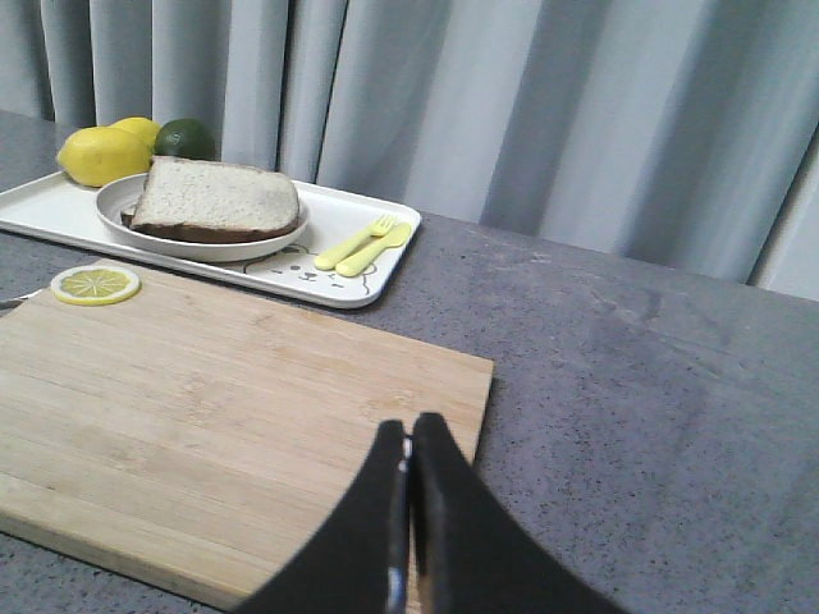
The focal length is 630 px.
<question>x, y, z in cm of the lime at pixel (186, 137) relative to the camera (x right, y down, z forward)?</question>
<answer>(-24.7, -17.4, 71.2)</answer>
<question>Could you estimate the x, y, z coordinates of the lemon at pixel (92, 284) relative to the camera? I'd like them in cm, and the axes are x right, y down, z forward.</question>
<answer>(-23.1, -0.6, 46.8)</answer>
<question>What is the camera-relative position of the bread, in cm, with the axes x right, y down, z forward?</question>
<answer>(-18.9, -8.2, 56.8)</answer>
